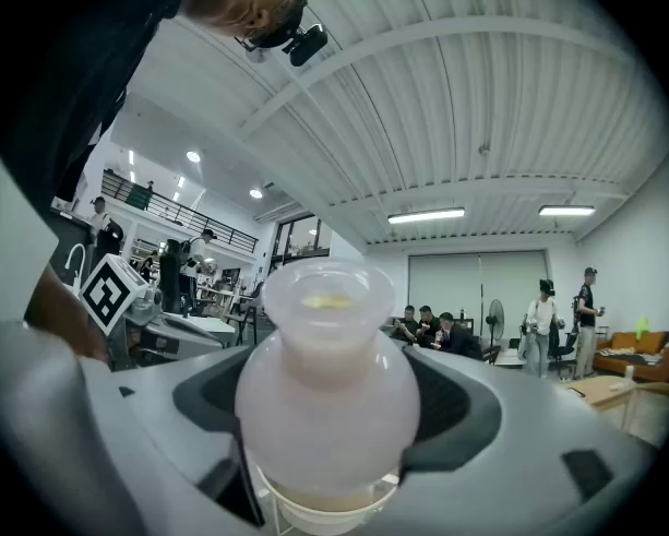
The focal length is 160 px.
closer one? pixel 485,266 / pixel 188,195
pixel 485,266
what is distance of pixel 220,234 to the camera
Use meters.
6.52
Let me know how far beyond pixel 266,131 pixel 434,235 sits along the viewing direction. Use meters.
1.88
